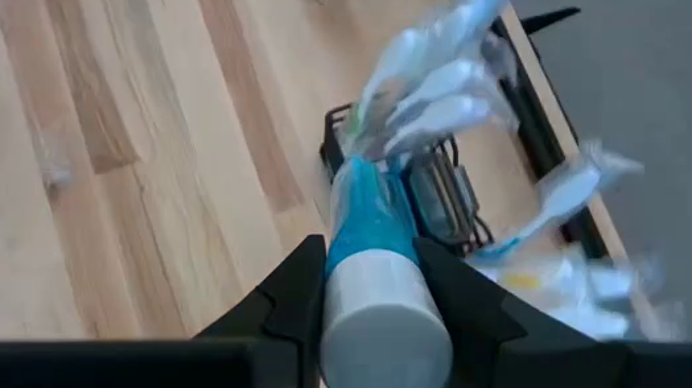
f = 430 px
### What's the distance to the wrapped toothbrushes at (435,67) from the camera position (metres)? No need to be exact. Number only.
0.21

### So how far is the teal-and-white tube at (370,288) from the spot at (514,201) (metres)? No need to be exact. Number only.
0.34

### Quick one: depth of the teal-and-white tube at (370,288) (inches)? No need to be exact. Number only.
3

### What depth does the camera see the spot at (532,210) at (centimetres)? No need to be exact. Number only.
38

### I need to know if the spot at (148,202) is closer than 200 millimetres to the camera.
No.

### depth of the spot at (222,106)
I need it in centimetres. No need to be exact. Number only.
37

